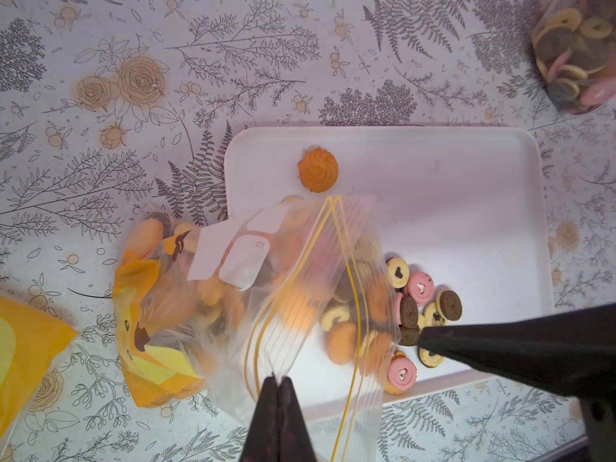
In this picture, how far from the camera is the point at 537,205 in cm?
35.9
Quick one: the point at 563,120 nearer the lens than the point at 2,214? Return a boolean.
False
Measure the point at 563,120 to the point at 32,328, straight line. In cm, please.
61.4
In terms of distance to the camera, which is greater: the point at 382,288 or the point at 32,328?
point at 382,288
